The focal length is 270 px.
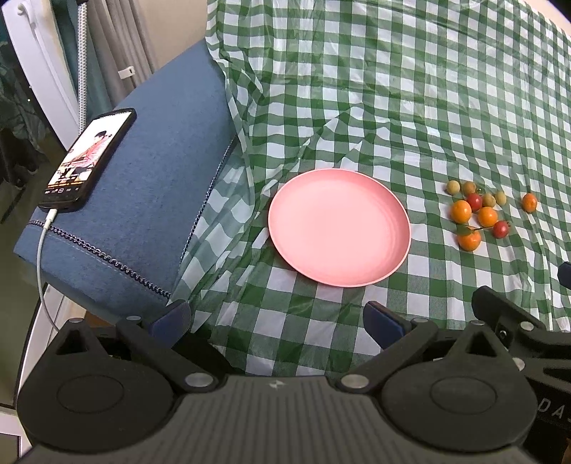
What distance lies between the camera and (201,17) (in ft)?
2.070

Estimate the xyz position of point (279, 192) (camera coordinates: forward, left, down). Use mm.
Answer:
(374, -1, -64)

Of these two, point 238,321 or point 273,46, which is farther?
point 273,46

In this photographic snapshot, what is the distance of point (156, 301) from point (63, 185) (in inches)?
6.28

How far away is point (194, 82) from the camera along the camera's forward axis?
352 mm

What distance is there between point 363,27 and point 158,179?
55.3 cm

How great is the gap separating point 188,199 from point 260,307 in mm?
159

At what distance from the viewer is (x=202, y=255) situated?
308 millimetres

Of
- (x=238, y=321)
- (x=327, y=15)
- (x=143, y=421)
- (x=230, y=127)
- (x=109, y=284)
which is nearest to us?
(x=143, y=421)

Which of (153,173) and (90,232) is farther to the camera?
(153,173)

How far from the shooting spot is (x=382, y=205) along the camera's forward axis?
0.376m

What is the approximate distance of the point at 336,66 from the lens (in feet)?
1.635

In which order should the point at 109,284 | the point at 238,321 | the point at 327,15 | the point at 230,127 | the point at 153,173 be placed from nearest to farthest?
the point at 109,284, the point at 153,173, the point at 238,321, the point at 230,127, the point at 327,15

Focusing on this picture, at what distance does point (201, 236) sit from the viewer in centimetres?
32.5

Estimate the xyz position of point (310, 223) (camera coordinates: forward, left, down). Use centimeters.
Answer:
(36.8, -4.4, -2.0)

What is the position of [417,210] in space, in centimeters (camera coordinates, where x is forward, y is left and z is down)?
(38.6, -22.4, -4.5)

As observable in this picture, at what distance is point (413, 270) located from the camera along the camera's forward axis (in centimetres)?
32.8

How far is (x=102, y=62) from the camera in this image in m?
0.513

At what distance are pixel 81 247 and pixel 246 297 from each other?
7.65 inches

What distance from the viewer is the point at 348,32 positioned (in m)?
0.453

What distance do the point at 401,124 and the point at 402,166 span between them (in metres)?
0.133

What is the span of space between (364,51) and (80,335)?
2.183ft

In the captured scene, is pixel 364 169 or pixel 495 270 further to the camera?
pixel 364 169
